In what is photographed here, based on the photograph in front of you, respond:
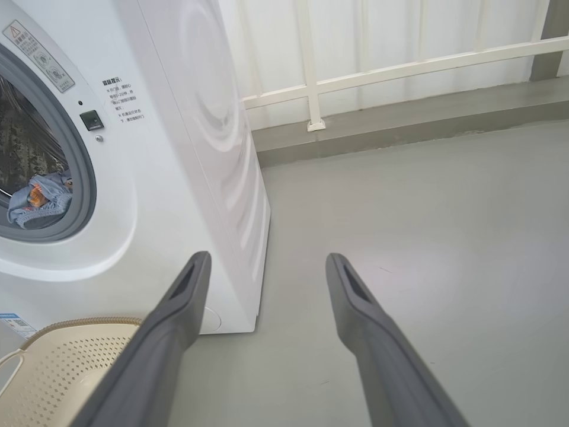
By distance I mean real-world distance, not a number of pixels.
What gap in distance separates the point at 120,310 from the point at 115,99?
15.48 inches

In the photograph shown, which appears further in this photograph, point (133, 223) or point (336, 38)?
point (336, 38)

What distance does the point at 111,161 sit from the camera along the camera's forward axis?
1.150ft

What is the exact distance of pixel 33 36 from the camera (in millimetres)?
267

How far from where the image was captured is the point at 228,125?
52.7 centimetres

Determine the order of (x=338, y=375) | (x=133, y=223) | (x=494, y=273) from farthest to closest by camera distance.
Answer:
1. (x=494, y=273)
2. (x=338, y=375)
3. (x=133, y=223)

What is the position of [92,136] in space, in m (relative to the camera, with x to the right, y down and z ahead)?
(-0.234, -0.094, 0.333)

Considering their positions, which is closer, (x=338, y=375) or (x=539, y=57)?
(x=338, y=375)

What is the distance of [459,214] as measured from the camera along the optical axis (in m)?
0.71

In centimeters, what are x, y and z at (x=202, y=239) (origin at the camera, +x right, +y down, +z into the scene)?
(-11.5, 3.7, 39.9)

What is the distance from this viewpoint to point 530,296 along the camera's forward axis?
1.674 feet

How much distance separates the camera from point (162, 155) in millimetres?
326

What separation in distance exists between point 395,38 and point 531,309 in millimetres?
893

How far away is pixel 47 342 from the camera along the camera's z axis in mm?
491

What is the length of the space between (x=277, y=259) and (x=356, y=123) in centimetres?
65.1

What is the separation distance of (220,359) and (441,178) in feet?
2.43

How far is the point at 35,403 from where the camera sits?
18.22 inches

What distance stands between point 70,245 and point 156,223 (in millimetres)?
187

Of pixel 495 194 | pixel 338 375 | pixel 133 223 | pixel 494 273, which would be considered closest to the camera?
pixel 133 223

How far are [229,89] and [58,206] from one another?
14.52 inches

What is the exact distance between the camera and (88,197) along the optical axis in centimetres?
38.3

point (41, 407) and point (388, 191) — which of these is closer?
point (41, 407)

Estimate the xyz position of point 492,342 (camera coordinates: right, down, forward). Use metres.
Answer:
(0.318, 0.197, 0.462)
